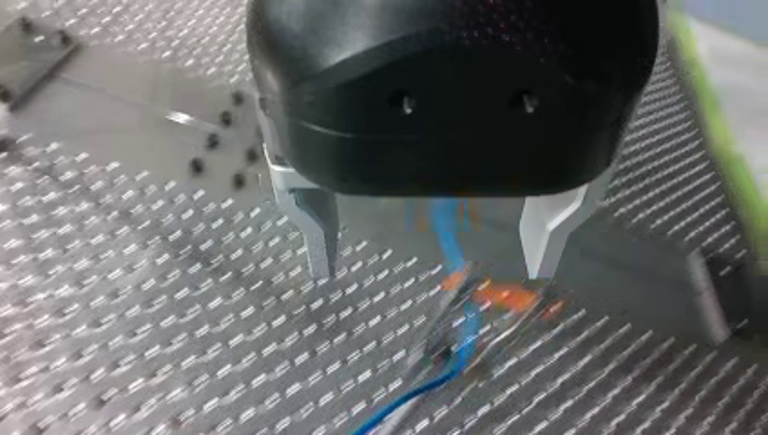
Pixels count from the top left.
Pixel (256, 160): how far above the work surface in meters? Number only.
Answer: 0.000
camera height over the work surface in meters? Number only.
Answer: 0.302
